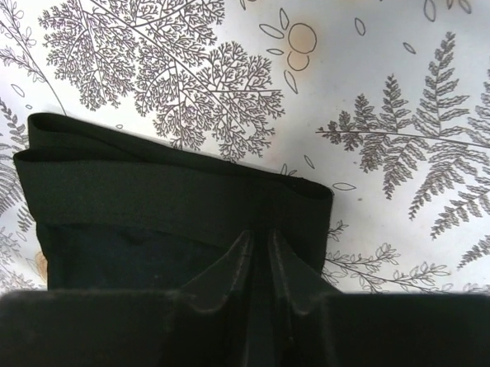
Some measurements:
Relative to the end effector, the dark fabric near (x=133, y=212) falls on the left.
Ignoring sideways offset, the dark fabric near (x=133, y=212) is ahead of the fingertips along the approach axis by 1.3 cm.
